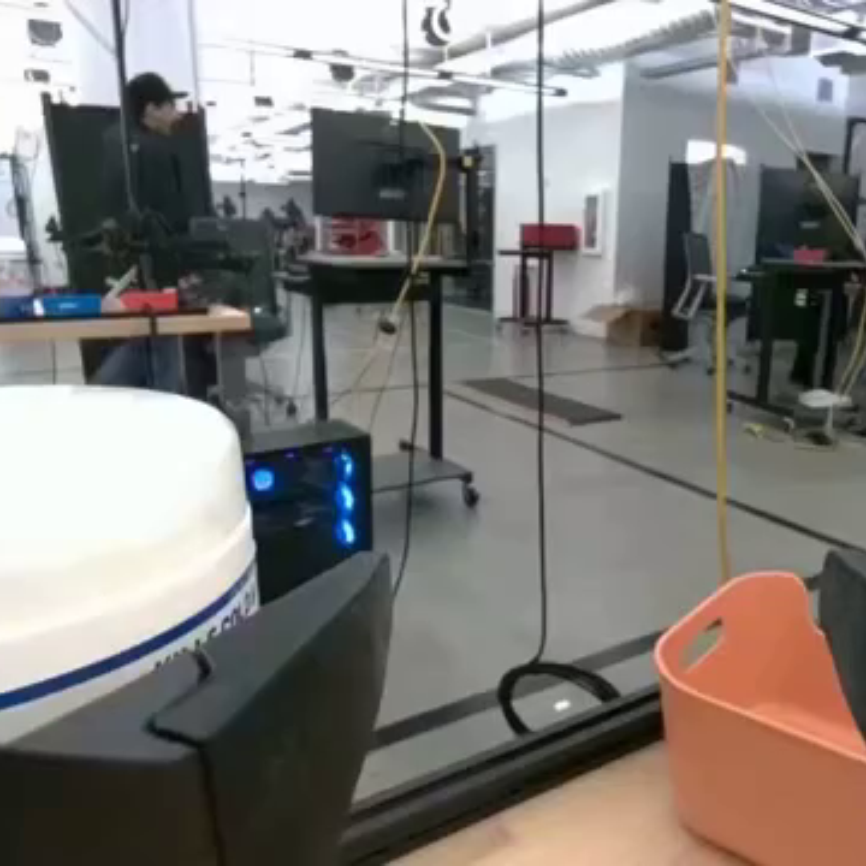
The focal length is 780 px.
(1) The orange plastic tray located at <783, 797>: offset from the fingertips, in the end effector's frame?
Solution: right: 8.5 centimetres, then down: 17.3 centimetres, then forward: 13.5 centimetres
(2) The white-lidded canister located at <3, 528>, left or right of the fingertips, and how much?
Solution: left: 9.9 centimetres
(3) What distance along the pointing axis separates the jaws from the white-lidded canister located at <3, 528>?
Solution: approx. 2.1 centimetres
